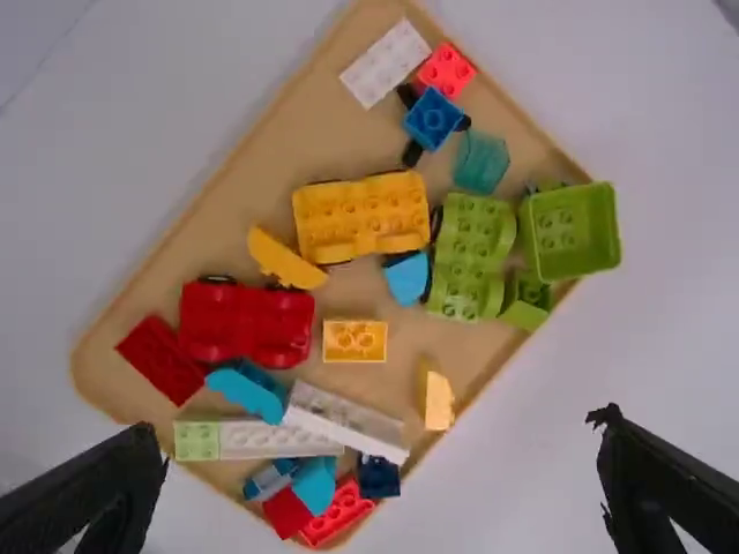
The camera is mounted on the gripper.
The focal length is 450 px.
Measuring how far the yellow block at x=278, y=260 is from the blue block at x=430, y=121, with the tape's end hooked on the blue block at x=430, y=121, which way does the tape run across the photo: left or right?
left

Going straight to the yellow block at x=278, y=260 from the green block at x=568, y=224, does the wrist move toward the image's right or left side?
left

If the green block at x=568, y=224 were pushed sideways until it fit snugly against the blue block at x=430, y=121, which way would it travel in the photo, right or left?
left

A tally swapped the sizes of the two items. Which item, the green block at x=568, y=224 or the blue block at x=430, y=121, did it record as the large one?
the blue block

